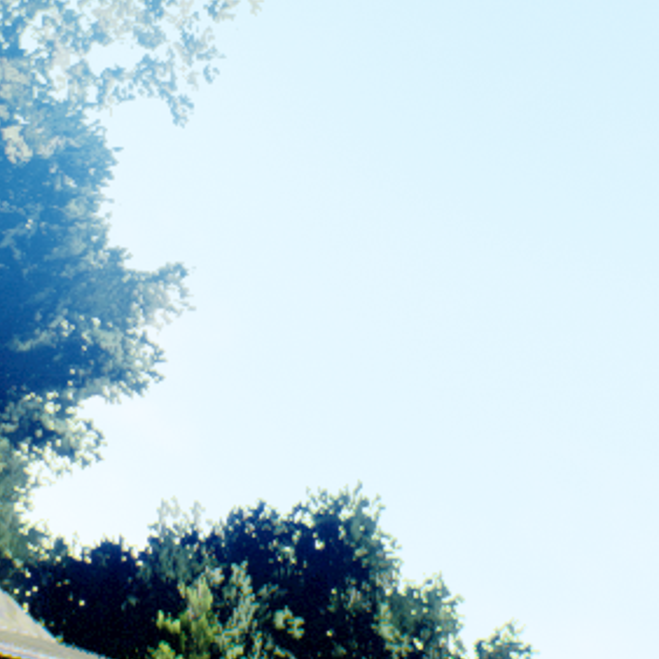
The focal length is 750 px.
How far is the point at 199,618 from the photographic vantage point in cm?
4521

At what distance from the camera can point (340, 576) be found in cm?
5978

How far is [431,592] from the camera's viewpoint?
208 feet

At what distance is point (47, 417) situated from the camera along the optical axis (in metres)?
47.6

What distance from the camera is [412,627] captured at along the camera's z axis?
183ft

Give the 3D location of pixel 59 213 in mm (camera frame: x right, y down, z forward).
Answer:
(-17915, -7621, 46895)

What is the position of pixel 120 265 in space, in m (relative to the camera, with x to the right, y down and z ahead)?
(-14.69, -4.58, 50.67)

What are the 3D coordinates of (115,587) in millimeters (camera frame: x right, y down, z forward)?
(-15205, 17153, 54788)

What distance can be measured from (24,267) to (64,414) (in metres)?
10.3

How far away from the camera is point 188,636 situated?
4403 cm

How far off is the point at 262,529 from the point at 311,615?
7.27 m

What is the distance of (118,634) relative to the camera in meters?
52.0

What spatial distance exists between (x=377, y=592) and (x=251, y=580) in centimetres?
1031

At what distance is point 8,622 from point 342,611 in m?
37.7

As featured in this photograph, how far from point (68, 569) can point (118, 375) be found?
19.5 metres

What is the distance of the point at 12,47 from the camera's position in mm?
44768

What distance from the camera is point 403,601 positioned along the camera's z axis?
6062cm
